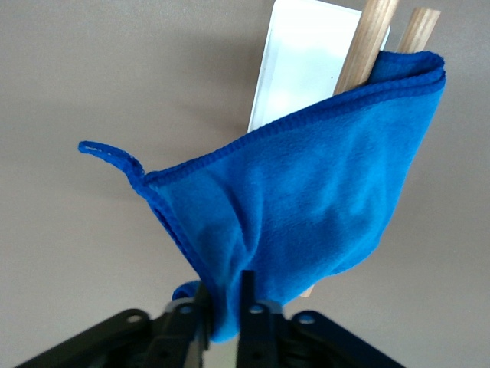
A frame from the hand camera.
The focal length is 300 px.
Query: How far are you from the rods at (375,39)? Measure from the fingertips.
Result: 6.2 inches
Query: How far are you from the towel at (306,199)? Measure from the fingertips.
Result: 2.8 inches
